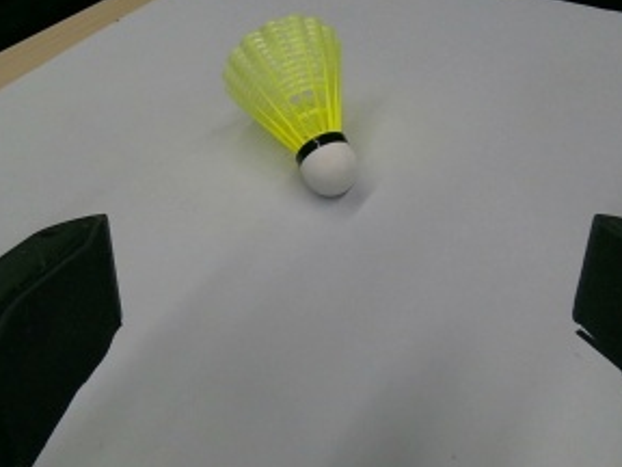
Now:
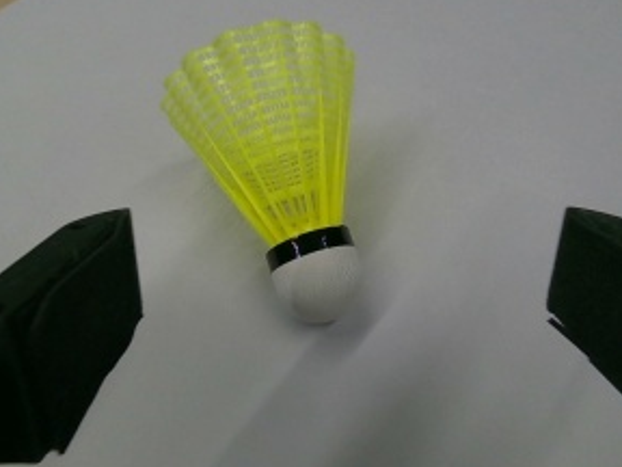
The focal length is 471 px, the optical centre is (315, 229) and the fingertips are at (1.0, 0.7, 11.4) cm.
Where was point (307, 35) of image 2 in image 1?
[313, 25]
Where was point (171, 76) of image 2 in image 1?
[232, 52]
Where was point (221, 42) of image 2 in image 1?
[264, 28]
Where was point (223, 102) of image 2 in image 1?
[267, 63]
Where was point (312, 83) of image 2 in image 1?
[318, 52]
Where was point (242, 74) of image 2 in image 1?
[278, 45]
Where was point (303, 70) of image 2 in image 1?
[313, 44]
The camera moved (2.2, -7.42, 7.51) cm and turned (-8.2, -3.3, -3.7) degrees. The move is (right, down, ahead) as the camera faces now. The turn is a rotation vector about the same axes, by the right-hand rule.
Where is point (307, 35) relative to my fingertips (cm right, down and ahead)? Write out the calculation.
In image 1: (313, 25)
Lens distortion: small
With the camera's turn undone = (313, 25) rotated by (8.2, 3.3, 3.7) degrees = (358, -60)
Parallax in y = -60 − 35 = -95 px
Pixels from centre = -60 − 229 = -289 px
Depth = (focal length × move down − pixels from centre × move ahead) ÷ parallax = (471 × (-7.42) − (-289) × 7.51) ÷ (-95) = (-3494.82 − (-2170.39)) ÷ (-95) = -1324.43 ÷ (-95) = 13.9 cm
Right of the camera = (x − centre x) × depth ÷ focal length = (307 − 315) × 13.9 ÷ 471 = -0.2 cm
Down from the camera = (y − centre y) × depth ÷ focal length = (35 − 229) × 13.9 ÷ 471 = -5.7 cm
Offset = (right, down, depth) − fingertips = (-0.2, -5.7, 13.9) − (1.0, 0.7, 11.4) = (-1.2, -6.4, 2.5) cm
If I closed now, would that point be between the fingertips? no
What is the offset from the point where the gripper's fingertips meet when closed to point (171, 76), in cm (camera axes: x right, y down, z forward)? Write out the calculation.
In image 1: (232, 52)
Lens distortion: small
With the camera's turn undone = (232, 52) rotated by (8.2, 3.3, 3.7) degrees = (270, -33)
Parallax in y = -33 − 76 = -109 px
Pixels from centre = -33 − 229 = -262 px
Depth = (focal length × move down − pixels from centre × move ahead) ÷ parallax = (471 × (-7.42) − (-262) × 7.51) ÷ (-109) = (-3494.82 − (-1967.62)) ÷ (-109) = -1527.2 ÷ (-109) = 14.0 cm
Right of the camera = (x − centre x) × depth ÷ focal length = (171 − 315) × 14.0 ÷ 471 = -4.3 cm
Down from the camera = (y − centre y) × depth ÷ focal length = (76 − 229) × 14.0 ÷ 471 = -4.5 cm
Offset = (right, down, depth) − fingertips = (-4.3, -4.5, 14.0) − (1.0, 0.7, 11.4) = (-5.3, -5.2, 2.6) cm
If I closed now, would that point be between the fingertips? no
